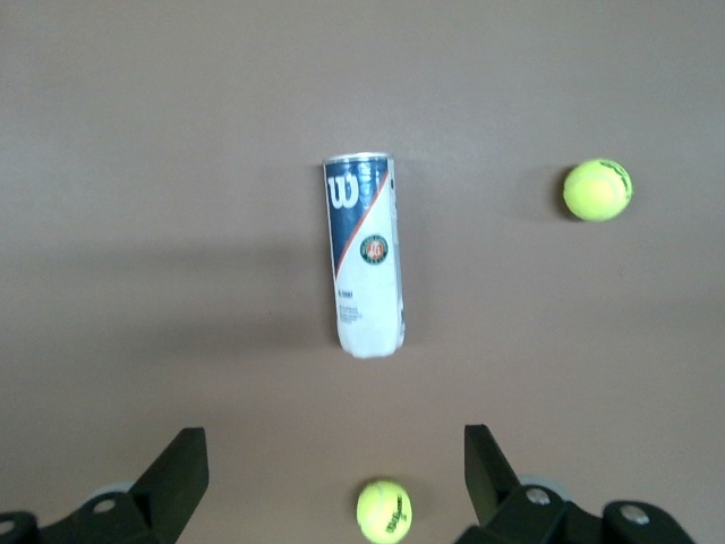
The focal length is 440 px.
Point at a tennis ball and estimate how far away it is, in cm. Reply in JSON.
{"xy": [597, 187], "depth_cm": 45.9}
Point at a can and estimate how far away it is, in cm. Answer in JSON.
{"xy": [358, 178], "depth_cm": 42.9}
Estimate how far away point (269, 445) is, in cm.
55.0
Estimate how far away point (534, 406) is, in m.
0.560
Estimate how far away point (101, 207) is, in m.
0.489
